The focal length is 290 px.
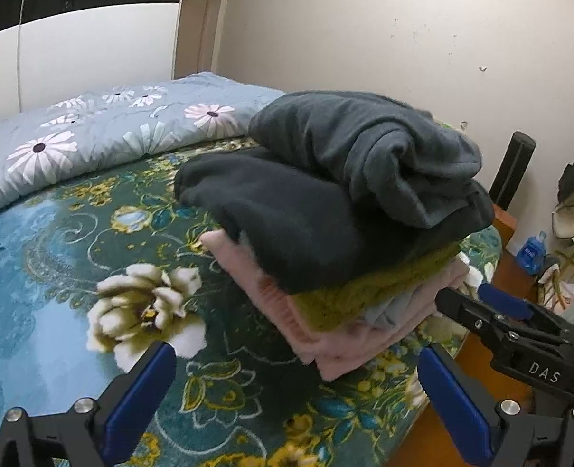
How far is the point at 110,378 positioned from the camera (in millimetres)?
228

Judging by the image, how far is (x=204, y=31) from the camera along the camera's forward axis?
2905 mm

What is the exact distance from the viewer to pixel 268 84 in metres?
2.663

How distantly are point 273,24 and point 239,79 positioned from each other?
0.806 meters

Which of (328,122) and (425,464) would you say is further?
(425,464)

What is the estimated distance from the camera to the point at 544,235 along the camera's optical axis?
51.58 inches

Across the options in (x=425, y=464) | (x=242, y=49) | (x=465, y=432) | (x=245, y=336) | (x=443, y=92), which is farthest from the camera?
(x=242, y=49)

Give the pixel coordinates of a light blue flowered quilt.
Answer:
[51,142]

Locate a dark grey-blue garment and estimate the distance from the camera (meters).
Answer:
(364,146), 0.181 meters

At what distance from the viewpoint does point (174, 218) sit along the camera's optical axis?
0.452 meters

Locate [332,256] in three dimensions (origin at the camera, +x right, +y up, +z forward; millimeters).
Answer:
(28, -14, 177)

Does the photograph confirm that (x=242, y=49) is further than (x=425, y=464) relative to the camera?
Yes

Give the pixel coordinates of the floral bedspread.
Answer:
[28,294]

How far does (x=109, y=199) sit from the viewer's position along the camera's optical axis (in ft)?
1.564

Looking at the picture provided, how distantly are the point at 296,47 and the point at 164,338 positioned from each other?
8.799 ft

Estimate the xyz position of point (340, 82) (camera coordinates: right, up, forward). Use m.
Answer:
(0.415, 1.215, 2.094)

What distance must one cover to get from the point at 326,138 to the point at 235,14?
348.0cm

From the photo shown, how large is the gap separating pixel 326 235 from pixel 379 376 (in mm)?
203

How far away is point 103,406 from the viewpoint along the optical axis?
63 millimetres

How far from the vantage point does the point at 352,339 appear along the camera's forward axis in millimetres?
263

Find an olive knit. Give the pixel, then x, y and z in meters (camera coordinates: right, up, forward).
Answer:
[361, 298], at (0.063, -0.054, 0.236)
